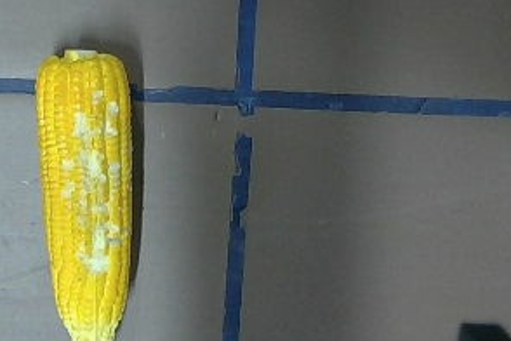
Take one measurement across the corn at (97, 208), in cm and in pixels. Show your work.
Real span ≈ 4.7 cm
Endpoints: (44, 212), (131, 207)
Apparent span = √((131 - 44)² + (212 - 207)²) = 87 px
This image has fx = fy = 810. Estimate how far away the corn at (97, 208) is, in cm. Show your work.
Depth = focal length × real span / apparent span = 810 × 4.7 / 87 = 43.8 cm
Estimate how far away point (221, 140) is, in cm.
46.9
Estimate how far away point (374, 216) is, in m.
0.474
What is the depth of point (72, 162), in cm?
42.3
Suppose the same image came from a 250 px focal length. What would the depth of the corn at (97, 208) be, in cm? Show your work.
Depth = focal length × real span / apparent span = 250 × 4.7 / 87 = 13.5 cm
